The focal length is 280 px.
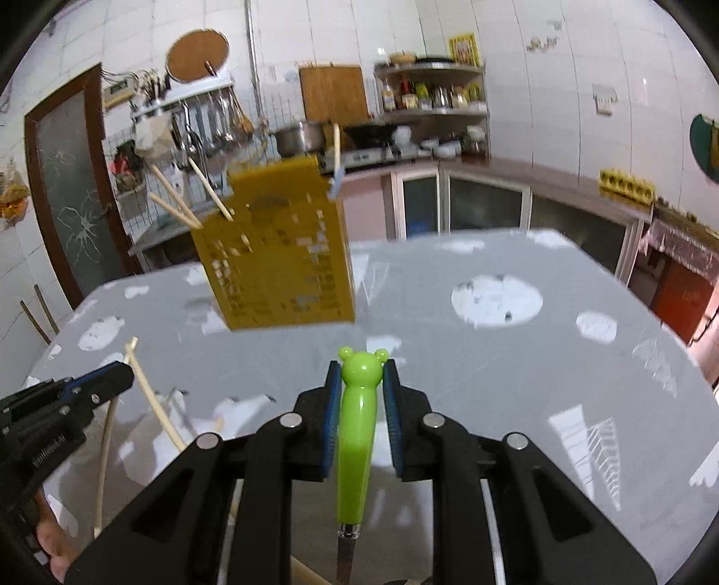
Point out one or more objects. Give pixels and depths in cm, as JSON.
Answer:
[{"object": "green utensil", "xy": [357, 432], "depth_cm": 10.1}]

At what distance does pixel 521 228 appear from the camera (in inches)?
41.74

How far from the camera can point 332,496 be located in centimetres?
14.2

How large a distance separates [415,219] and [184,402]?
1405 millimetres

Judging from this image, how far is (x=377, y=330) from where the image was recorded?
272 millimetres

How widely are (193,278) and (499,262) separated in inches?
19.23

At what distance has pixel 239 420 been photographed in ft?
0.637

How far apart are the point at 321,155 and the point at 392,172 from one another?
0.353 m

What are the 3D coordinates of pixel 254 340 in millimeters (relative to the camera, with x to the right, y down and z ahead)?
(-115, 48, 281)

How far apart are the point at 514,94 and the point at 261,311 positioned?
1873 millimetres

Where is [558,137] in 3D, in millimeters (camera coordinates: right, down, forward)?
(1140, -910, 1088)

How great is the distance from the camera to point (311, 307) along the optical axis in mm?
285

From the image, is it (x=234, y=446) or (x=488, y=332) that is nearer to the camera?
(x=234, y=446)

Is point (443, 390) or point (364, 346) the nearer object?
point (443, 390)

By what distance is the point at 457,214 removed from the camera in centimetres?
142.6

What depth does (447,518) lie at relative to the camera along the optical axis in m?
0.040

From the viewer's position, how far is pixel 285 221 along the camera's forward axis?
0.235m

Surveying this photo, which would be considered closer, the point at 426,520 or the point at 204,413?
the point at 426,520
